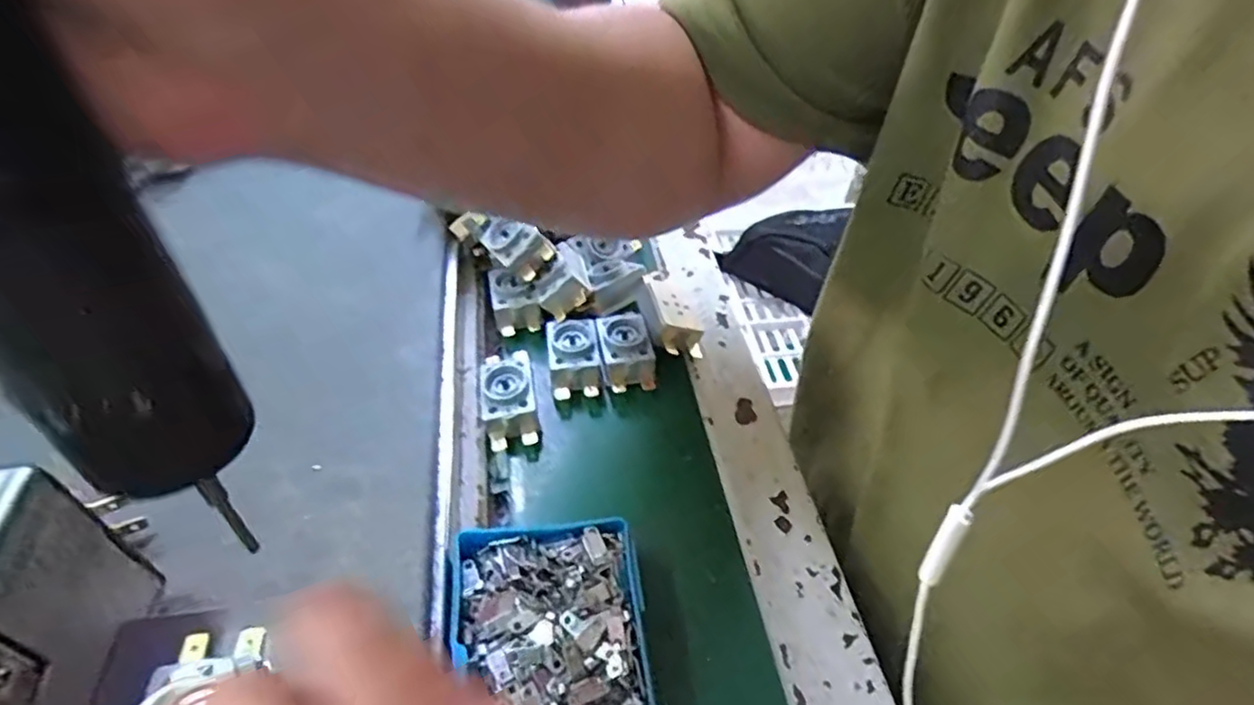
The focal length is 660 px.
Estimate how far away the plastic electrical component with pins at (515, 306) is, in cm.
37.5
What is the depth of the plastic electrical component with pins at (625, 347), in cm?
35.5
